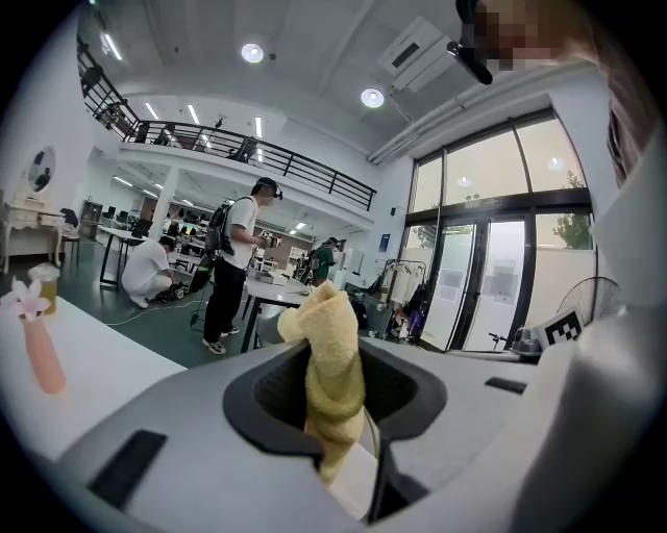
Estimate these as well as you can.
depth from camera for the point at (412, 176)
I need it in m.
3.7
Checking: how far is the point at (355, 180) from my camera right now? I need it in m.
4.4
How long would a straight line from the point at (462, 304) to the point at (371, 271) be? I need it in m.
2.3
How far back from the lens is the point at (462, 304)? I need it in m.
2.1
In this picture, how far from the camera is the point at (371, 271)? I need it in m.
4.0
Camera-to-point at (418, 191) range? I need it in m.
3.6
